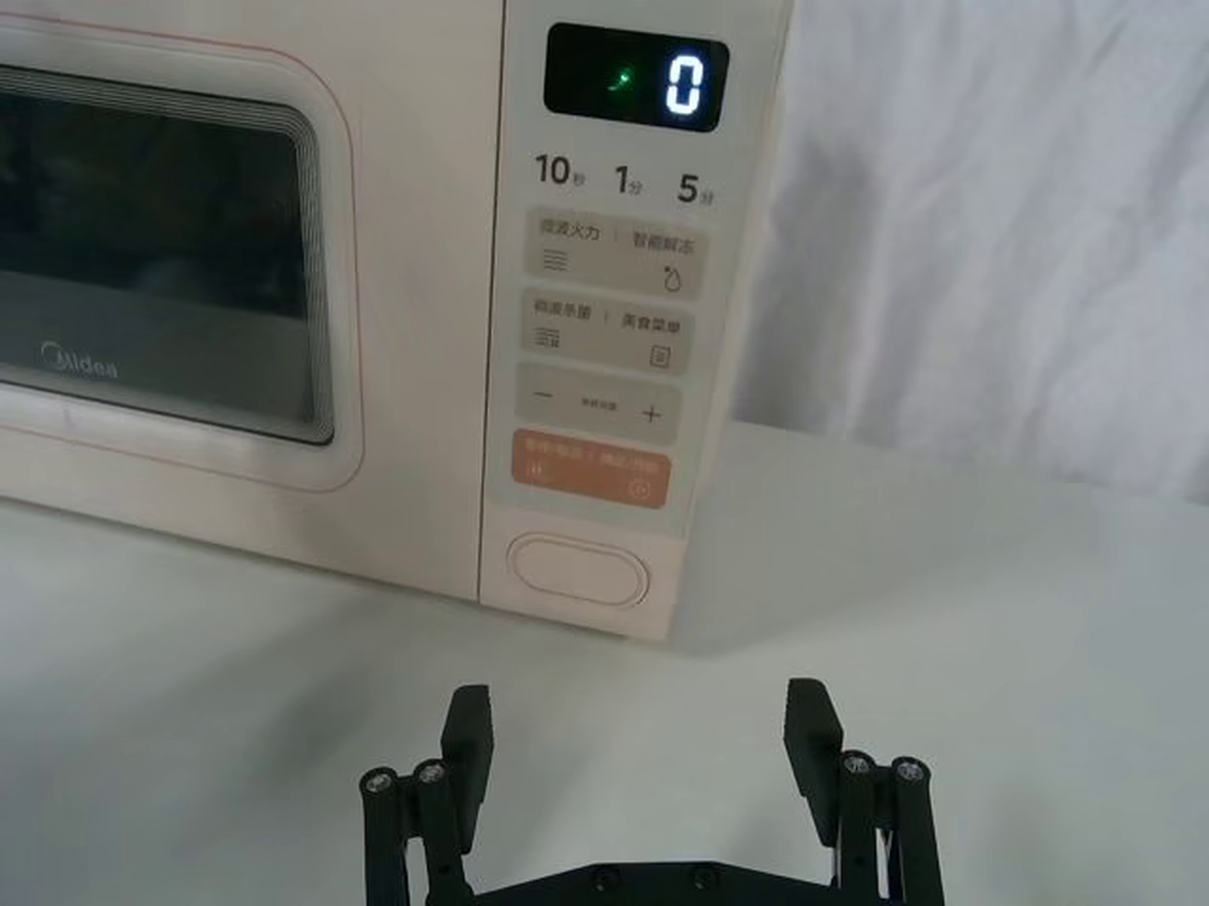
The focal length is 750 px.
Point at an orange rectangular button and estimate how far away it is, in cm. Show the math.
Location: (588, 472)
Opposite edges: (512, 454), (666, 483)
Size in pixels = √((666 − 512)² + (483 − 454)²) = 157 px
Physical size ≈ 5.8 cm
Depth = focal length × physical size ÷ size in pixels = 750 × 5.8 ÷ 157 = 27.7 cm
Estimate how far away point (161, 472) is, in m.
0.323
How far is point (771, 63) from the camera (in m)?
0.209
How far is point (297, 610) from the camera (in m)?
0.320
